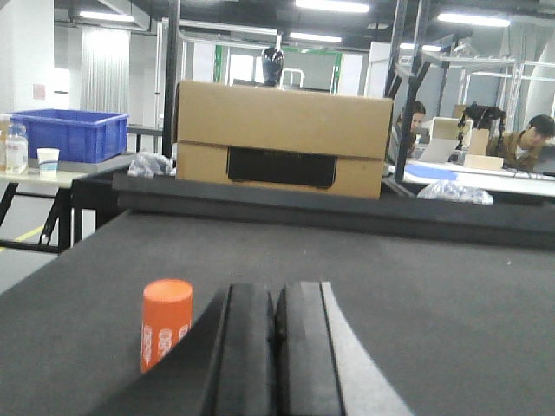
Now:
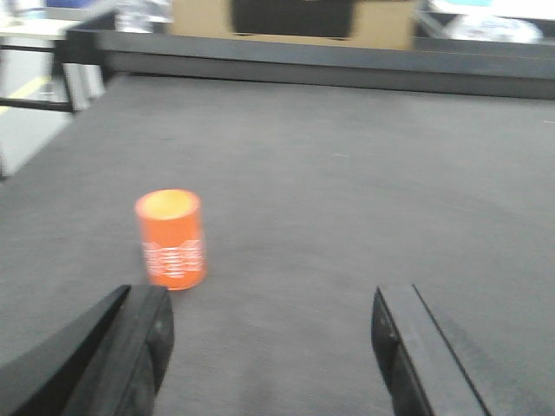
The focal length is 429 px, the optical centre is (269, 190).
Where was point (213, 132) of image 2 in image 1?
[207, 256]
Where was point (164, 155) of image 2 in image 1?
[160, 273]
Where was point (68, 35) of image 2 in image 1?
[78, 183]
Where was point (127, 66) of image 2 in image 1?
[133, 204]
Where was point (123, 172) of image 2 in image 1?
[121, 285]
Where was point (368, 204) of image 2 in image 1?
[349, 318]
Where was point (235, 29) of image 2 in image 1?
[231, 177]
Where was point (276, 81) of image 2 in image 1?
[264, 221]
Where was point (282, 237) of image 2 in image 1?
hidden
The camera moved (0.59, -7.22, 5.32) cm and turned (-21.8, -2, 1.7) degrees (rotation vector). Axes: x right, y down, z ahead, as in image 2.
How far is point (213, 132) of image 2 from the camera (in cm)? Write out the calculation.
Match in image 1: (207, 256)
Lens distortion: small
Without the rotation = (207, 256) rotated by (21.8, 2, -1.7) degrees = (221, 92)
Shift in y = 92 − 132 = -40 px
Pixels from centre = 92 − 190 = -98 px
Depth = (focal length × move down − pixels from centre × move ahead) / shift = (429 × (-7.22) − (-98) × 5.32) / (-40) = (-3097.38 − (-521.36)) / (-40) = -2576.02 / (-40) = 64.4 cm
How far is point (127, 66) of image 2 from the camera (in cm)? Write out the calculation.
Match in image 1: (133, 204)
Lens distortion: small
Without the rotation = (133, 204) rotated by (21.8, 2, -1.7) degrees = (140, 39)
Shift in y = 39 − 66 = -27 px
Pixels from centre = 39 − 190 = -151 px
Depth = (focal length × move down − pixels from centre × move ahead) / shift = (429 × (-7.22) − (-151) × 5.32) / (-27) = (-3097.38 − (-803.32)) / (-27) = -2294.06 / (-27) = 85.0 cm
